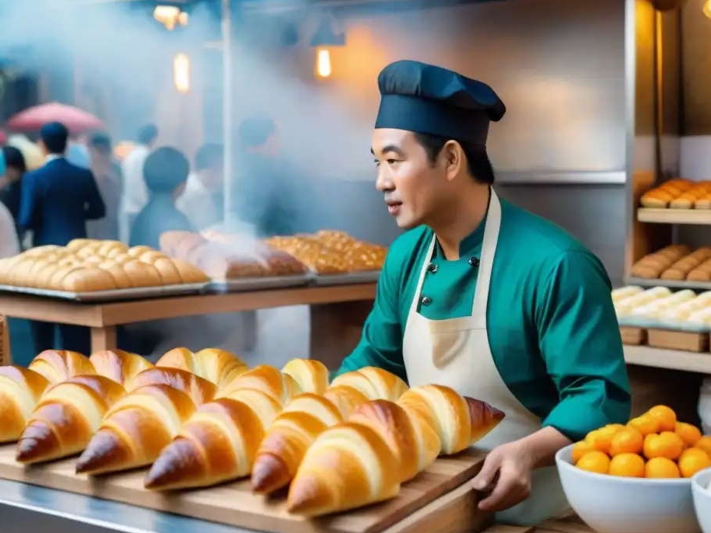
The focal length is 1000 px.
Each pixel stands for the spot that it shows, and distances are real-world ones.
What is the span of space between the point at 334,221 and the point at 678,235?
2085 mm

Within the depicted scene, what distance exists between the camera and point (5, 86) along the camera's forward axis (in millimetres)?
11613

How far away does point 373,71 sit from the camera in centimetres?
579

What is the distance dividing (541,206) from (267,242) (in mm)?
1432

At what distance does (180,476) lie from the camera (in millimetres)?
1446

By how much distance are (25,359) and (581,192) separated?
11.5 feet

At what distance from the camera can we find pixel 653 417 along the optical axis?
4.82 feet

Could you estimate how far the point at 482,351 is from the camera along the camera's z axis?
1.94 meters

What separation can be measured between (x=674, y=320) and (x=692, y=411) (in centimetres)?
84

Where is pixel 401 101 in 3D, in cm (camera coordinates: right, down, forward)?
(9, -31, 189)

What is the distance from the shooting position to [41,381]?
1.84 m

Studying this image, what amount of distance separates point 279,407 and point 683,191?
10.2 feet

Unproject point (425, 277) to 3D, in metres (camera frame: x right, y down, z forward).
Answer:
(0.15, 0.02, 2.08)

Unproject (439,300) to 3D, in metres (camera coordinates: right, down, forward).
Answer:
(0.17, 0.07, 2.00)

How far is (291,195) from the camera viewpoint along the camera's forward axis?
242 inches

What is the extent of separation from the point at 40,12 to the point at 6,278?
79.6 inches

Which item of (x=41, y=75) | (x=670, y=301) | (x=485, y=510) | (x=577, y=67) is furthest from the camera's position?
(x=41, y=75)

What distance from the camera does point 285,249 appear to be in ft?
16.6

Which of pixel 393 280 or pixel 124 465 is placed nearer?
pixel 124 465

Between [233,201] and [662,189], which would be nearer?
[662,189]

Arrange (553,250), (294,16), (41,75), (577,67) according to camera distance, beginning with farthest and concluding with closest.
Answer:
(41,75) → (294,16) → (577,67) → (553,250)

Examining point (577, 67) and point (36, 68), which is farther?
point (36, 68)

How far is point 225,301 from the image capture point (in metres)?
4.37
